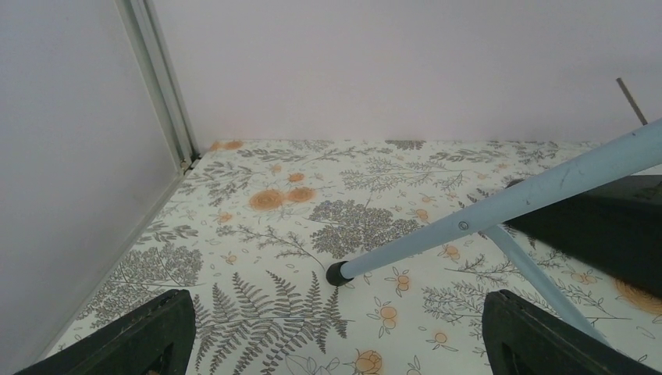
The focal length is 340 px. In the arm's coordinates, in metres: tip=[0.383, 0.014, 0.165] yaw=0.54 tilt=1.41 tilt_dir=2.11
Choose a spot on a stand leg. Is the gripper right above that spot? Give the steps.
Stand leg: at (631, 154)
Going straight down, the gripper lands: below the image
Offset right in the image ≈ 0.097 m
Offset up in the image ≈ 0.037 m
Image right, in the arm's axes = (cos(yaw), sin(yaw)) = (cos(0.54), sin(0.54)) = (0.858, 0.514)
Image up, in the arm's axes = (-sin(yaw), cos(yaw)) = (-0.514, 0.858)
Move = offset right × image right + offset up × image up = 0.097 × (0.858, 0.514) + 0.037 × (-0.514, 0.858) = (0.064, 0.082) m
Goal = tip + move = (0.383, 0.014) + (0.064, 0.082) = (0.447, 0.096) m
Distance to move = √(0.064² + 0.082²) = 0.104 m
Lined up (within 0.02 m)? 0.104 ≥ 0.02, so no
